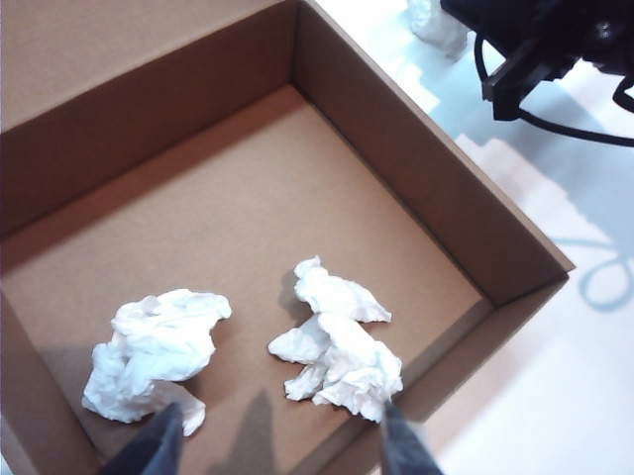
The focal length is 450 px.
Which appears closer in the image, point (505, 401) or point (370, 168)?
point (505, 401)

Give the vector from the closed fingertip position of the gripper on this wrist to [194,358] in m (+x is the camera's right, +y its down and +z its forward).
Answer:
(-0.044, 0.011, 0.088)

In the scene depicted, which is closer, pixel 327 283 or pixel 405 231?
pixel 327 283

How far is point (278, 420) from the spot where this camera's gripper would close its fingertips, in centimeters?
12.3

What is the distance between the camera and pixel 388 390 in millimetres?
187

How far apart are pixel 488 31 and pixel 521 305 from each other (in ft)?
0.494

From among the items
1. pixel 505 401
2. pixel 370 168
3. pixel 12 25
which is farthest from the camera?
pixel 370 168

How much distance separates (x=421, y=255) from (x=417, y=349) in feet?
0.168

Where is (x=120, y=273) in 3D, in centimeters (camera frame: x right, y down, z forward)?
(-10.1, 1.7, 22.3)

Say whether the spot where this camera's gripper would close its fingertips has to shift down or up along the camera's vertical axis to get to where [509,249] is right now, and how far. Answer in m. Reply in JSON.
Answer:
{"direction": "up", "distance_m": 0.033}

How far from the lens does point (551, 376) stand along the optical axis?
0.237 metres

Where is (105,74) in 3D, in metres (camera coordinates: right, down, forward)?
(-0.095, -0.071, 0.195)

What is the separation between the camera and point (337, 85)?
244 millimetres

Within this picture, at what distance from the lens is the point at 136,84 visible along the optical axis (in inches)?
8.03

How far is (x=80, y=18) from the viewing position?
0.204 metres

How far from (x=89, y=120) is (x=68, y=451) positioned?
137 mm

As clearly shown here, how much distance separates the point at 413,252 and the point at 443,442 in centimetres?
9.6

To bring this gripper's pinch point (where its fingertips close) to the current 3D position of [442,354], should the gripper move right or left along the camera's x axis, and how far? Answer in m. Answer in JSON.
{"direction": "right", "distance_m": 0.068}

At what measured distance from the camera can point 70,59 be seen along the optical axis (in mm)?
195

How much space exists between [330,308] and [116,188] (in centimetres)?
13.4

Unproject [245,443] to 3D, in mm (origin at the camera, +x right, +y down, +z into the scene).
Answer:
(-36, 93, 203)

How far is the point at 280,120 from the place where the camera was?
268 millimetres

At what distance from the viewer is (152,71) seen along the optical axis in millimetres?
204

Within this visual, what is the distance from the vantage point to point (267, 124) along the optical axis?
26.6 cm

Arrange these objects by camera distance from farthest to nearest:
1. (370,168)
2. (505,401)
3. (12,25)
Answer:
(370,168) → (505,401) → (12,25)

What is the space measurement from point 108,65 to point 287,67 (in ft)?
0.339

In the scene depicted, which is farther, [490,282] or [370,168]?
[370,168]
